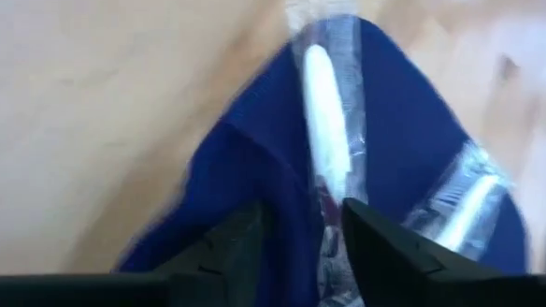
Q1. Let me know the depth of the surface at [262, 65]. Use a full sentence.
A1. The z-distance from the camera to the surface at [262, 65] is 0.109m.

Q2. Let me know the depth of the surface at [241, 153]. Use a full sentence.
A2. The z-distance from the camera to the surface at [241, 153] is 0.100m.

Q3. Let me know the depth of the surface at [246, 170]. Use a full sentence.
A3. The z-distance from the camera to the surface at [246, 170] is 0.100m.

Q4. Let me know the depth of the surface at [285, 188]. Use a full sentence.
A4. The z-distance from the camera to the surface at [285, 188] is 0.104m.

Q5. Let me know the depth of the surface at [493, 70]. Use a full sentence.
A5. The z-distance from the camera to the surface at [493, 70] is 0.170m.

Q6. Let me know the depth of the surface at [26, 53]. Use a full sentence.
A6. The z-distance from the camera to the surface at [26, 53] is 0.081m.

